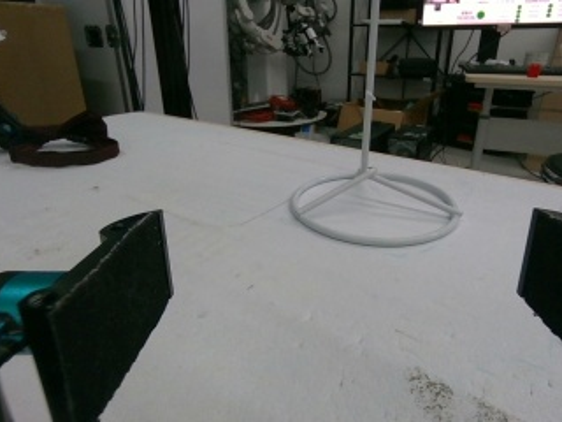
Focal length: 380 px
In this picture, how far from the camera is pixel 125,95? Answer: 227.4 cm
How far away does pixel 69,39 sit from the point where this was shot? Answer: 190.0 cm
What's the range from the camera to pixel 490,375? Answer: 15.8 cm
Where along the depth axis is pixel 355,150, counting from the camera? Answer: 45.8 cm
